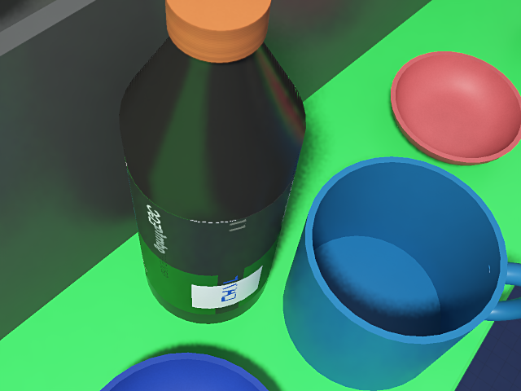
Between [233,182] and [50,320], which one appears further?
[50,320]

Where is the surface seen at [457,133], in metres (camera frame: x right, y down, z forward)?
(0.122, -0.038, 0.403)

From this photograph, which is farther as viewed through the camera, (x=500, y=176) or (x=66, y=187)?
(x=500, y=176)

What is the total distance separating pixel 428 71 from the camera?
414mm

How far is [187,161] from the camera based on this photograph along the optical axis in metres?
0.211

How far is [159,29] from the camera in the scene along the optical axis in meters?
0.245

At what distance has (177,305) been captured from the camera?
319 millimetres

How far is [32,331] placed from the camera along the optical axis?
12.82 inches

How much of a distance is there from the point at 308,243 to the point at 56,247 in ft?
0.385

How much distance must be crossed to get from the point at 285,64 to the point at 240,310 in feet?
0.435

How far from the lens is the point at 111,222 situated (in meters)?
0.325

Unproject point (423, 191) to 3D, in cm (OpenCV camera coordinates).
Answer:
(7.8, -0.2, 31.1)

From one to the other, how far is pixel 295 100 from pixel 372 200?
0.114m

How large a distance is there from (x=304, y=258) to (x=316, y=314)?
26 millimetres

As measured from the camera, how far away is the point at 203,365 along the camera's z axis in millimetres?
303

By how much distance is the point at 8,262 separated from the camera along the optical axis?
27.8cm

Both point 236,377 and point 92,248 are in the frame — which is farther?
point 92,248
